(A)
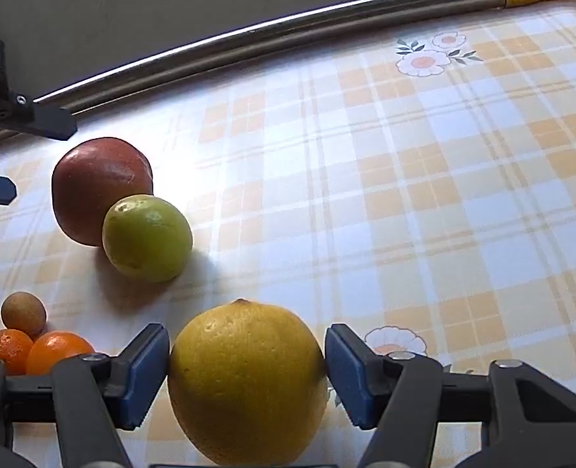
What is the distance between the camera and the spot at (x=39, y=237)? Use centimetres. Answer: About 31.6 cm.
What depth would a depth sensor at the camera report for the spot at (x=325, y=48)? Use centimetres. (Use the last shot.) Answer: About 38.4 cm.
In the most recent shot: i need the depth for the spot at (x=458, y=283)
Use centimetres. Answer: About 20.6 cm.
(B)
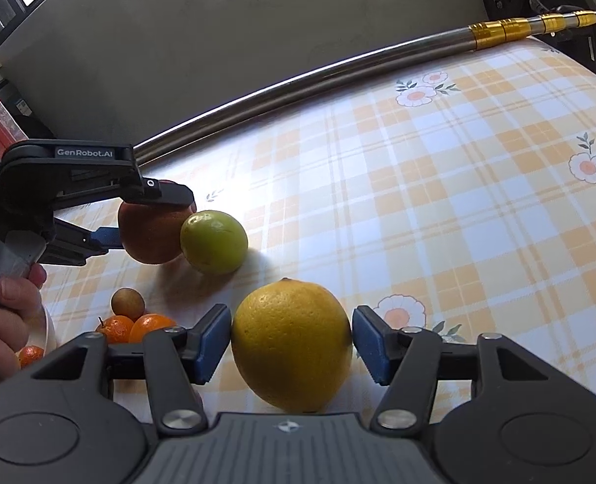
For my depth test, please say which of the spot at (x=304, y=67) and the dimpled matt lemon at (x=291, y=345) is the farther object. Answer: The spot at (x=304, y=67).
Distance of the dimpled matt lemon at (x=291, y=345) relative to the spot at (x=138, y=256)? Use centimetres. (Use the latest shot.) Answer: About 18.4 cm.
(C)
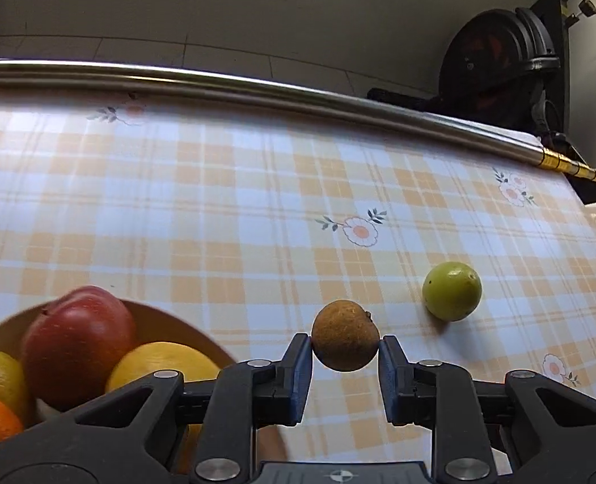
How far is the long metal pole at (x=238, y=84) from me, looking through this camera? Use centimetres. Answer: About 39.1 cm.
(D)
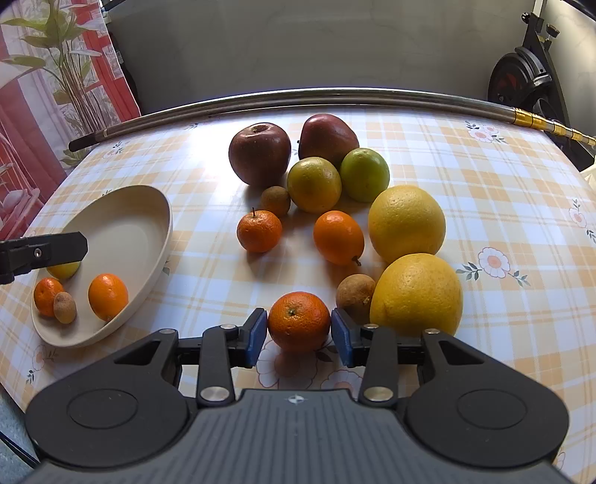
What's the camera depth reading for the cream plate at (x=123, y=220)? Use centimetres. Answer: About 27.5 cm.
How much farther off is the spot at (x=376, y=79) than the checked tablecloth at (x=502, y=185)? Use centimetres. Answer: About 91.2 cm.
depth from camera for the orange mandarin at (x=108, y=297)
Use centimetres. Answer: About 17.4 cm.
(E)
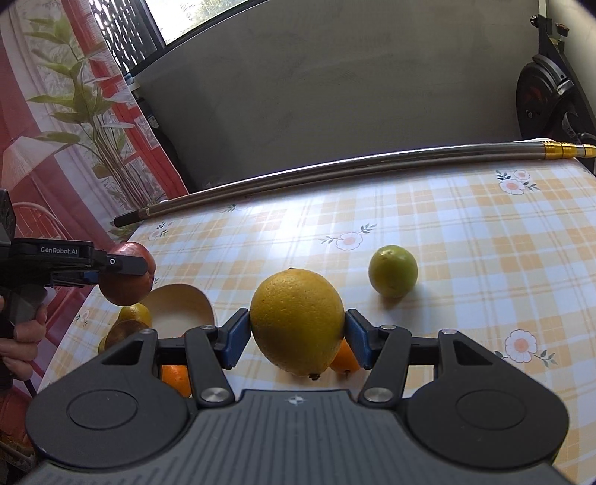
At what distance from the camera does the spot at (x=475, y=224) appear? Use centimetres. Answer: About 26.6 cm.
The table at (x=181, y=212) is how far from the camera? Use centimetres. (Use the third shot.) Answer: About 30.8 cm.
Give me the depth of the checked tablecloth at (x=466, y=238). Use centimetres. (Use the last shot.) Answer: About 25.7 cm.
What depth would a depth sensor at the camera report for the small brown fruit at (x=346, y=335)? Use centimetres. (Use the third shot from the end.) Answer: About 13.2 cm.
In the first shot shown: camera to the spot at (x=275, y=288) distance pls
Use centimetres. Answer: About 23.4 cm.
